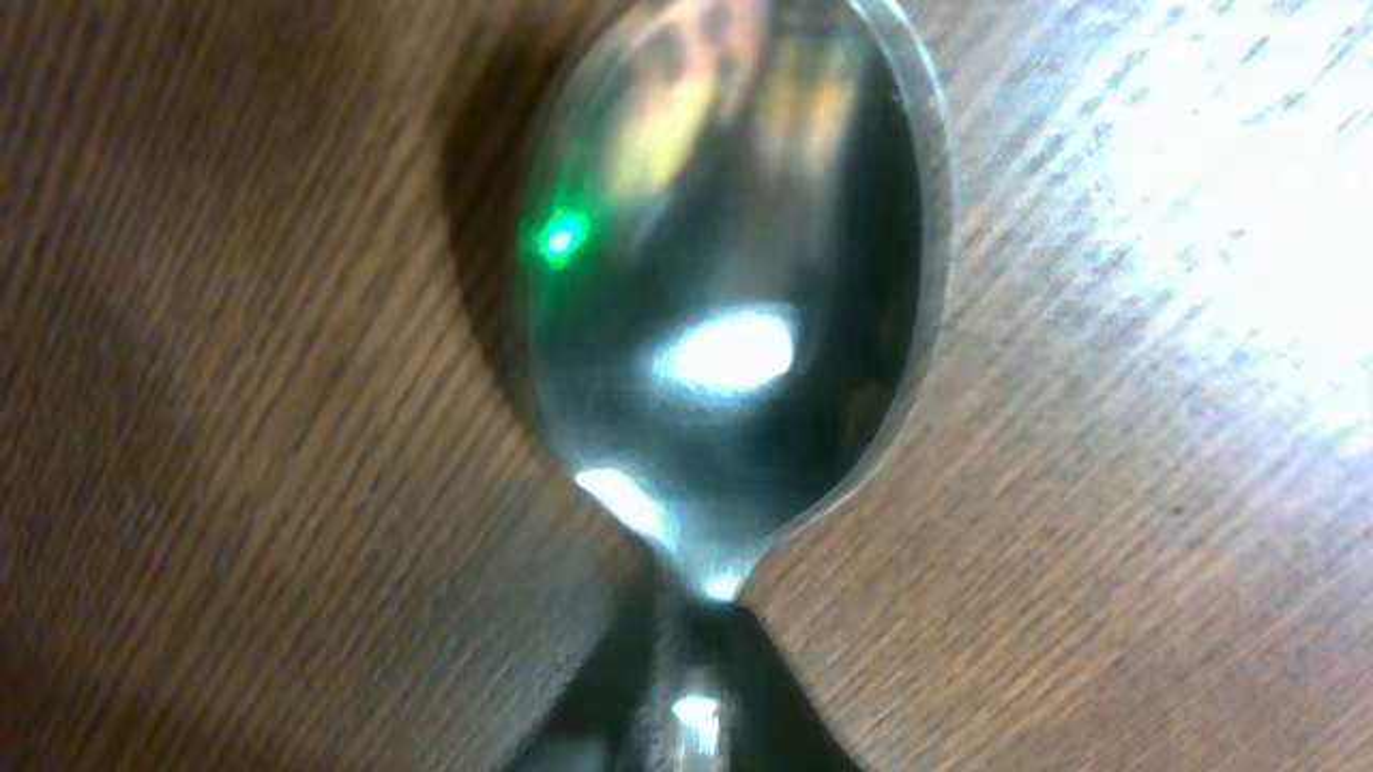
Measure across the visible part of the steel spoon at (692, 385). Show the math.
Real size ≈ 4.6 cm
Edge pixels: (528, 385), (912, 386)
Size in the image = √((912 - 528)² + (386 - 385)²) = 384 px
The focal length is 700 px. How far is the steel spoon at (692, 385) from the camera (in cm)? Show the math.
Distance from the camera = focal length × real size / size in the image = 700 × 4.6 / 384 = 8.4 cm
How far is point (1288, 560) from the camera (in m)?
0.094
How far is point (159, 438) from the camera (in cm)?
8.6
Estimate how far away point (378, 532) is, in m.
0.092
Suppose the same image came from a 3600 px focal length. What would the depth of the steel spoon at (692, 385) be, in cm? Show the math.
Distance from the camera = focal length × real size / size in the image = 3600 × 4.6 / 384 = 43.1 cm
